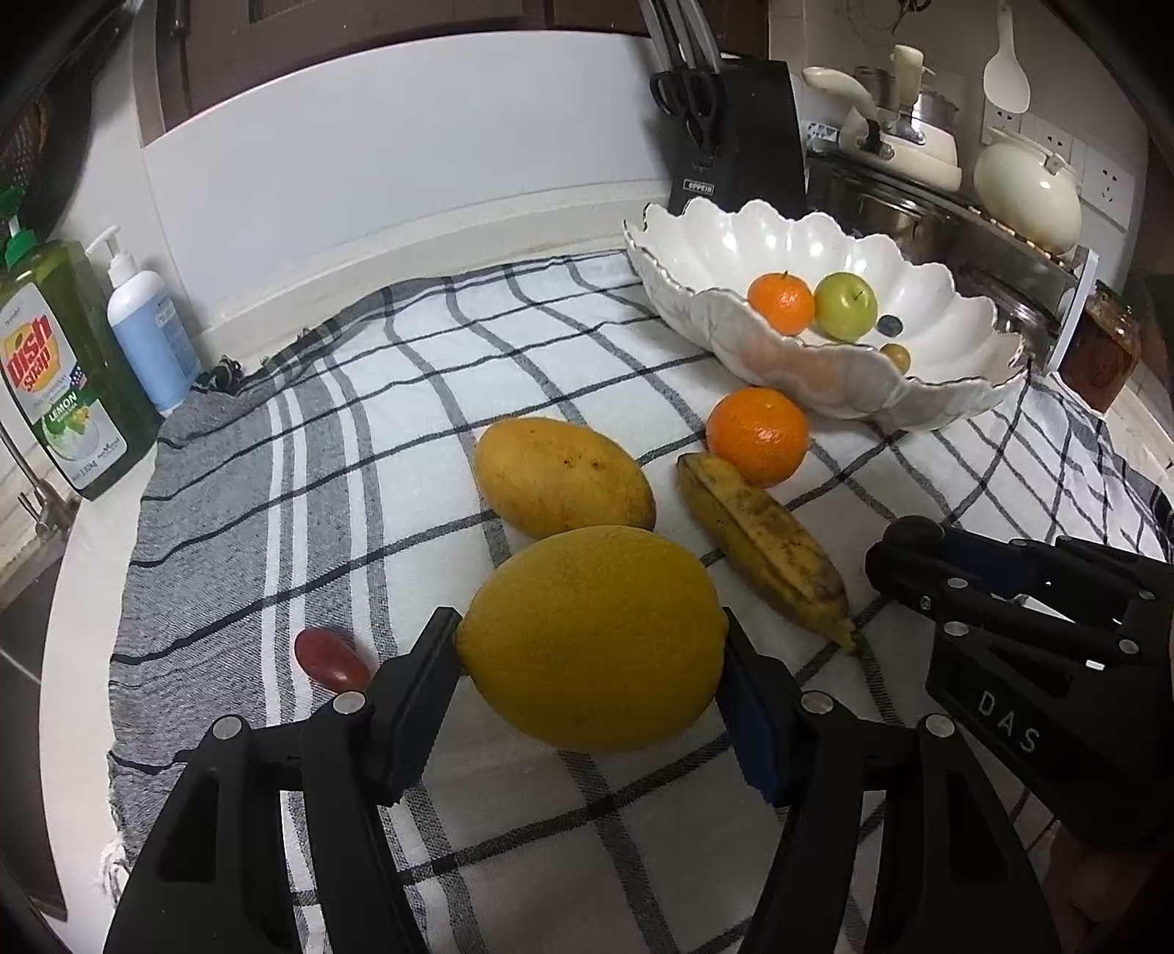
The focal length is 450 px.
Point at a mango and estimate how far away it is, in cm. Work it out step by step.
Location: (562, 475)
Edges: (475, 482), (640, 467)
Size in the image = √((640 − 475)² + (482 − 467)²) = 166 px
Physical size ≈ 6.3 cm
Distance from the camera = focal length × physical size / size in the image = 450 × 6.3 / 166 = 17.1 cm
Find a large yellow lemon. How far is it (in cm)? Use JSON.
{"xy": [595, 637], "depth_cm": 8.3}
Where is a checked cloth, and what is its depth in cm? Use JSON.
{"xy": [353, 470], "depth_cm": 21.5}
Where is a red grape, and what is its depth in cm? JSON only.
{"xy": [332, 659], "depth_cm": 13.5}
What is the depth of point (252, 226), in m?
0.267
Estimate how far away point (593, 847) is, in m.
0.107
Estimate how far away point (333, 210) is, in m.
0.303
